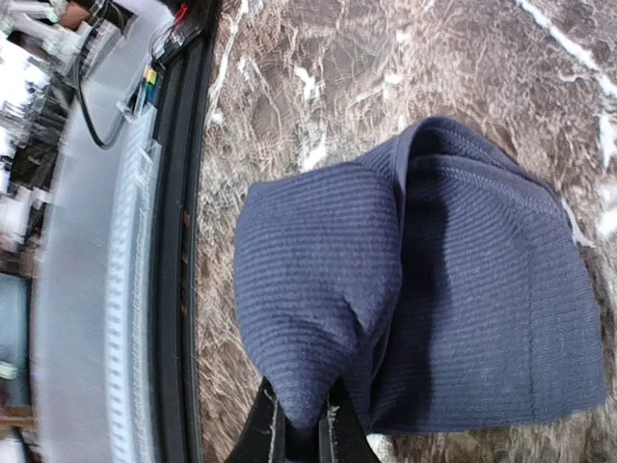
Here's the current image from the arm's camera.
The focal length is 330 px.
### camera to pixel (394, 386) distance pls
about 9.6 centimetres

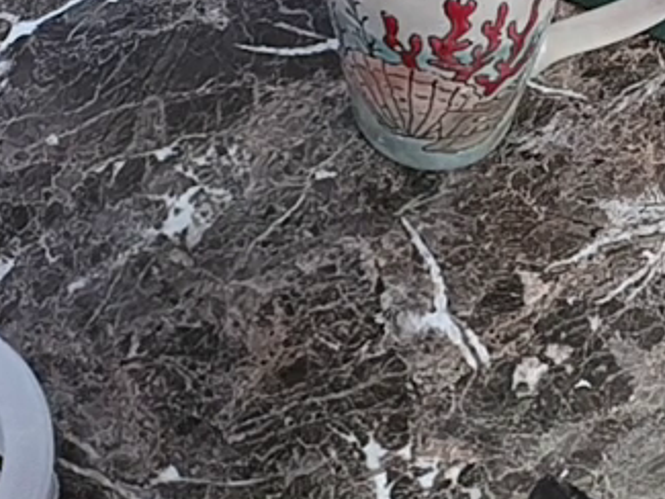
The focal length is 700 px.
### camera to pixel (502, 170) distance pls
about 30.1 centimetres

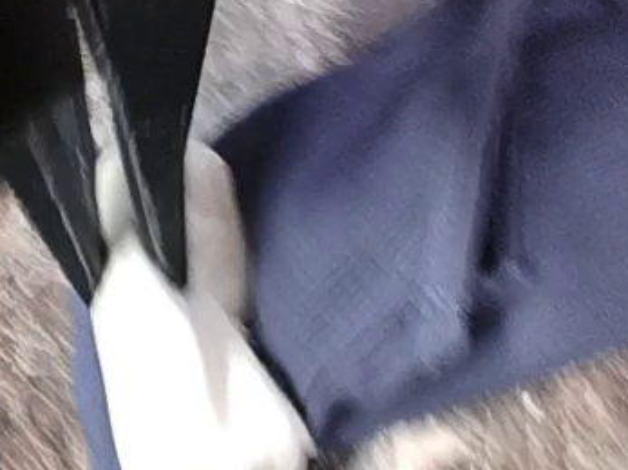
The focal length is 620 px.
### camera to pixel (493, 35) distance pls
about 12.2 centimetres

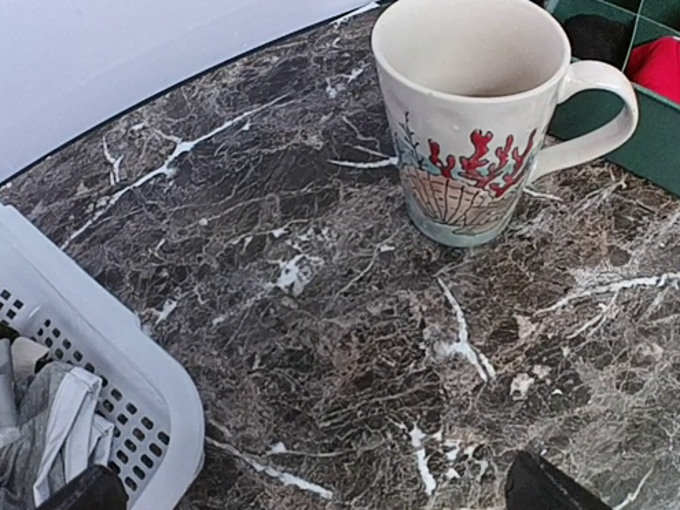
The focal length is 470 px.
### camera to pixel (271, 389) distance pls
about 27.4 centimetres

